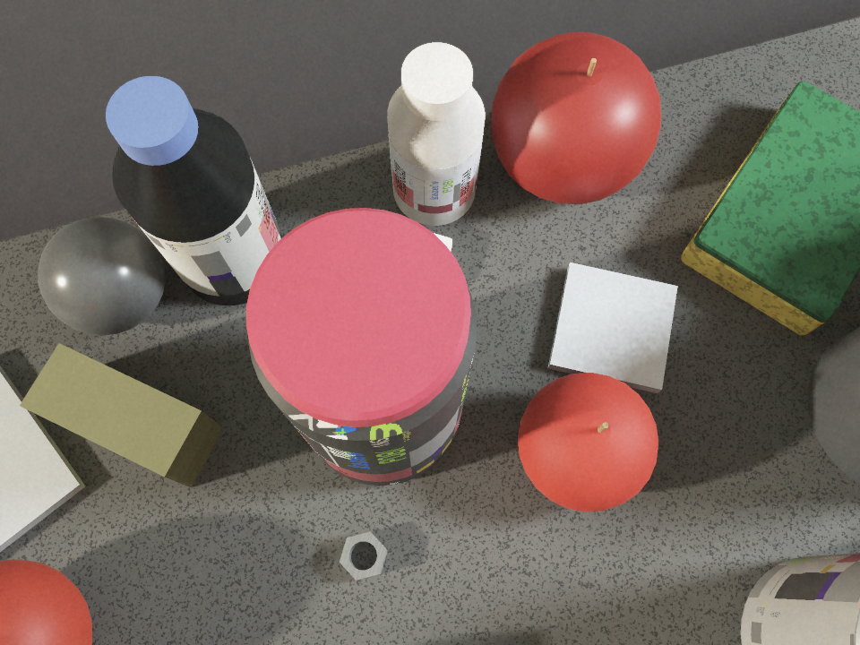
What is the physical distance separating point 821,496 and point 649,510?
0.08 m

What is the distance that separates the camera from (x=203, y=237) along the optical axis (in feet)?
1.10

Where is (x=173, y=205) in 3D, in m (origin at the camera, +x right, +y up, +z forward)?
(-0.101, 0.046, 0.316)

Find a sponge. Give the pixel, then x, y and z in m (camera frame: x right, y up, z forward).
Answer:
(790, 215), at (0.179, 0.053, 0.400)

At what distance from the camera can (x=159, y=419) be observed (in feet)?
1.16

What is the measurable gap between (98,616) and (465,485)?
7.01 inches

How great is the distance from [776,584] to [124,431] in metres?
0.29

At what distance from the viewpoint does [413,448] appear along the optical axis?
0.30 meters

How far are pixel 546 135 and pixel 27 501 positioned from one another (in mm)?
295

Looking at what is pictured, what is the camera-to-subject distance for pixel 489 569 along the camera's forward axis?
14.74 inches

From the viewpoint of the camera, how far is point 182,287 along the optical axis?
0.42 metres

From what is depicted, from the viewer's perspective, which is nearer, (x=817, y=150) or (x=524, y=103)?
(x=524, y=103)

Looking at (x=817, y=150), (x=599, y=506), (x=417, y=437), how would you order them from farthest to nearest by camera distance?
(x=817, y=150) > (x=599, y=506) > (x=417, y=437)

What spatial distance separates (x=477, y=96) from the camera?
363 millimetres

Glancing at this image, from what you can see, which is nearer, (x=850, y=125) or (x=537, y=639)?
(x=537, y=639)

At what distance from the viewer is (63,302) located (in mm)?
364

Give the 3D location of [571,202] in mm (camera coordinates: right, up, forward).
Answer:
(71, 60, 404)

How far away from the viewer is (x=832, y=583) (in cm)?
30.0

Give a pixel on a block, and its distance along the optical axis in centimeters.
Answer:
(124, 415), 35.3 centimeters
